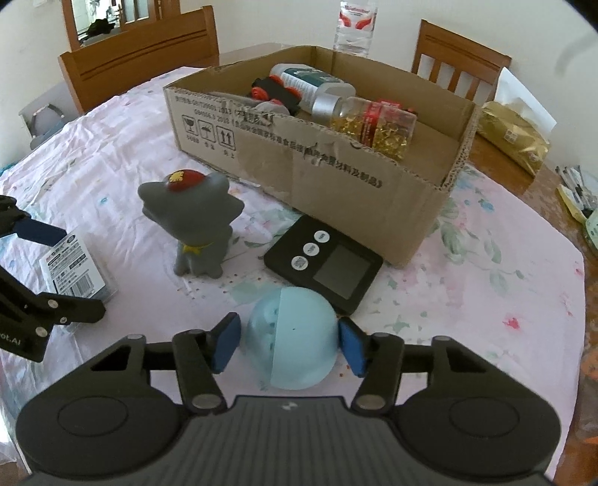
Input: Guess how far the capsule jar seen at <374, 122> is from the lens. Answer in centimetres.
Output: 21.0 centimetres.
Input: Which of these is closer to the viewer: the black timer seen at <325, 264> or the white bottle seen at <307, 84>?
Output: The black timer.
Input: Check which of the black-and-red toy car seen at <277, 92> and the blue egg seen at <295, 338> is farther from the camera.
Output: The black-and-red toy car.
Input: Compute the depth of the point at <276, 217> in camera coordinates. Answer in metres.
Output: 0.215 metres.
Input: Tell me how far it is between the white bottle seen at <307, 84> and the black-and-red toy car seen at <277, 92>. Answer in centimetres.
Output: 4.6 centimetres.
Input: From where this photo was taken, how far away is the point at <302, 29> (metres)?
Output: 1.066 metres.
